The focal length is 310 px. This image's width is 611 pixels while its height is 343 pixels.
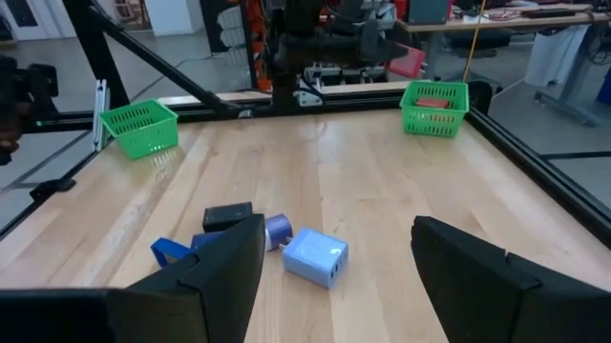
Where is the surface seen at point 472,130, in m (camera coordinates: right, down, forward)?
(0.306, -0.081, 0.571)

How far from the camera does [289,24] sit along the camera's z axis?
18.56 inches

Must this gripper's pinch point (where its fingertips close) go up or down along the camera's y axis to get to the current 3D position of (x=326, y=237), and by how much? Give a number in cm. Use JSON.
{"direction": "down", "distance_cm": 4.9}

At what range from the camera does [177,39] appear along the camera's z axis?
189.96 inches

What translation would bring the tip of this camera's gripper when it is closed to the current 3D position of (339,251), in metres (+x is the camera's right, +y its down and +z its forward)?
(0.022, 0.060, 0.202)

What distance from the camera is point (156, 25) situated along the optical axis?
4738 millimetres

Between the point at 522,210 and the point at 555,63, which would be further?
the point at 555,63

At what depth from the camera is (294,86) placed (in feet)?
2.17

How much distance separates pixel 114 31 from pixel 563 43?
3.55m

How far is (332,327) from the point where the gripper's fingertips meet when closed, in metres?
0.20

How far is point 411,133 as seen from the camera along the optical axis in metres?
0.57

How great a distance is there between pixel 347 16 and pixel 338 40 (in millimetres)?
36

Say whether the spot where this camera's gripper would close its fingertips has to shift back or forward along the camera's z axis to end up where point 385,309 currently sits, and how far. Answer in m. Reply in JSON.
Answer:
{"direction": "forward", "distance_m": 0.175}

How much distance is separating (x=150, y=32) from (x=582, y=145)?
19.045 ft

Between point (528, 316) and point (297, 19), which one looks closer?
point (528, 316)

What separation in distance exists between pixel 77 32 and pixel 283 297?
631 millimetres

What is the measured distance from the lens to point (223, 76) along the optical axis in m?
3.33

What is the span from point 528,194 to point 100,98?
2.518ft

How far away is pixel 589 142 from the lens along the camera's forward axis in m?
2.14

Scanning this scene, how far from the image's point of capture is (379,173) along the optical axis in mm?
470

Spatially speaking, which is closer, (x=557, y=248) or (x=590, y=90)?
(x=557, y=248)

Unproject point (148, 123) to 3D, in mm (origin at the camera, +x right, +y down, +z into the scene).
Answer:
(-346, -110, 669)

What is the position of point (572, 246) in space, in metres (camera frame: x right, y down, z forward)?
(0.286, 0.079, 0.331)

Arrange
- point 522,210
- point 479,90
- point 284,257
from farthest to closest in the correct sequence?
point 479,90, point 522,210, point 284,257

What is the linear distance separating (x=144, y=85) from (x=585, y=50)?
3.96 metres

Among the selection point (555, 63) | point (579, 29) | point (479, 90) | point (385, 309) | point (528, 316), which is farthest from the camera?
point (555, 63)

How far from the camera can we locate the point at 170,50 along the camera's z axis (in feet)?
14.34
